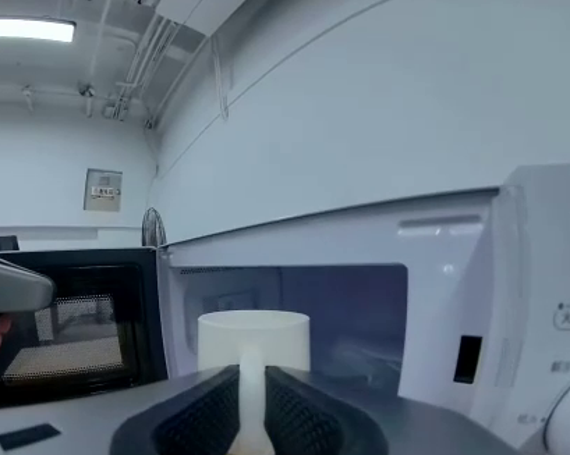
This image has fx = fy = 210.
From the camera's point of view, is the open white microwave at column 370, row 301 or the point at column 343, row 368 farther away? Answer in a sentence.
Of the point at column 343, row 368 and the open white microwave at column 370, row 301, the one with the larger depth is the open white microwave at column 370, row 301.

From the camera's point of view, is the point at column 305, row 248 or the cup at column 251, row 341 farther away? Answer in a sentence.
Of the cup at column 251, row 341 and the point at column 305, row 248, the one with the larger depth is the point at column 305, row 248.

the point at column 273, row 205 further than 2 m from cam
no

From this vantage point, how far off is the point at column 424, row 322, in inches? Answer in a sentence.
The distance from the camera to the point at column 424, row 322 is 3 in.

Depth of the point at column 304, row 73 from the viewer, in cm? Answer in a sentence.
The point at column 304, row 73 sits 102 cm from the camera.

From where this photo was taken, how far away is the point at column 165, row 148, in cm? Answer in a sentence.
The distance between the lens and the point at column 165, row 148 is 239 cm.

